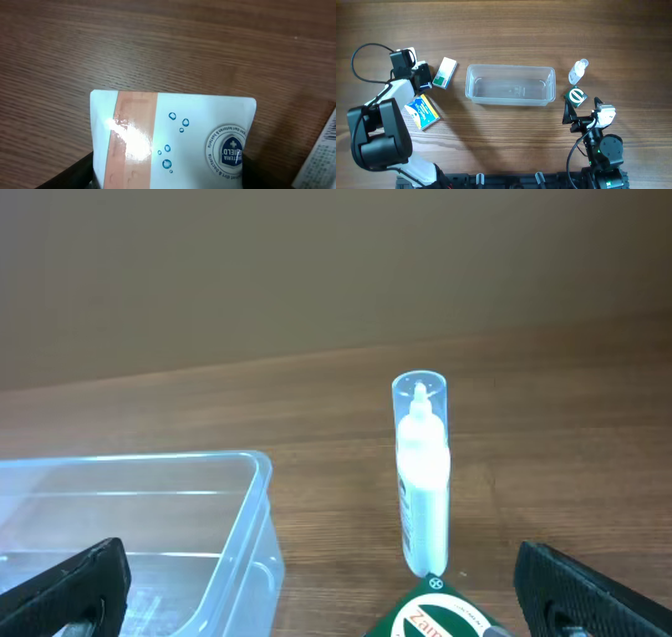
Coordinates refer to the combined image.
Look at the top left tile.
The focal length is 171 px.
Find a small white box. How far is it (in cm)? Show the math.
Pixel: (173, 137)
Edges: (92, 139), (245, 139)
Span in pixels = 245 − 92 = 153 px
Physical span ≈ 6.8 cm
Distance from the camera = focal length × physical span ÷ span in pixels = 171 × 6.8 ÷ 153 = 7.6 cm
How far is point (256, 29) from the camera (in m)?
0.136
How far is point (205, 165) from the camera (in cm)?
7.1
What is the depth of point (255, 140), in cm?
12.1
